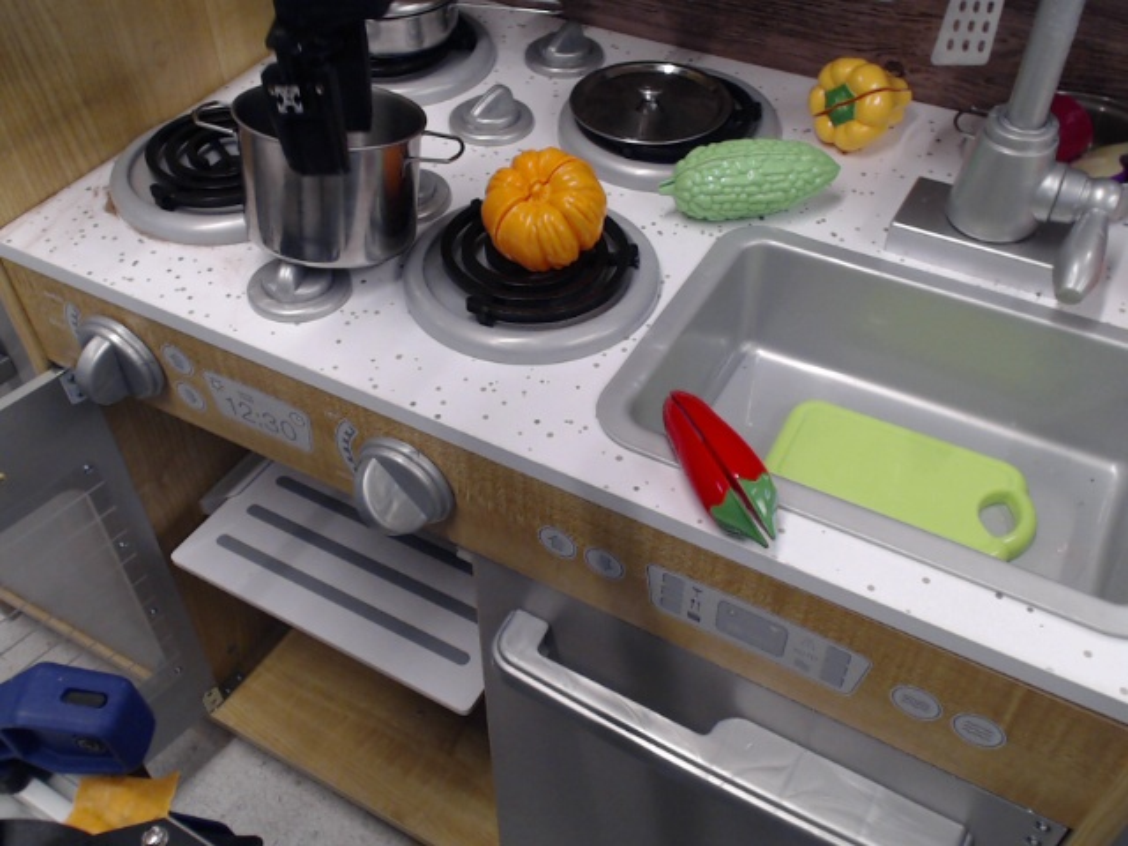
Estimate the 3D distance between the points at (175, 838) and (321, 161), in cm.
30.1
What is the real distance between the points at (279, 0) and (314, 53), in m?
0.025
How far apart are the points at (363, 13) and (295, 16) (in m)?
0.028
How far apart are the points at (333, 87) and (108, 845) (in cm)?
30.7
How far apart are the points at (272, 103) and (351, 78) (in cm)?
7.2
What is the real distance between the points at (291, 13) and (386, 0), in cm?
4.1
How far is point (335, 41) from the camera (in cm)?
49.1
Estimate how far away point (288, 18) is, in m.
0.445
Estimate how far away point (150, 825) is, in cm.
27.2
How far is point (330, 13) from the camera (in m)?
0.448
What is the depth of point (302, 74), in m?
0.441
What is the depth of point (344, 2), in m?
0.448
